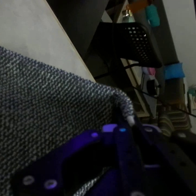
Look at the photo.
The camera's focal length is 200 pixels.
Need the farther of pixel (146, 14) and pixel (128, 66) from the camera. Pixel (146, 14).
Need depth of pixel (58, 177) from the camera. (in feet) 0.3 ft.
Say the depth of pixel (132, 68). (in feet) 5.0 ft.
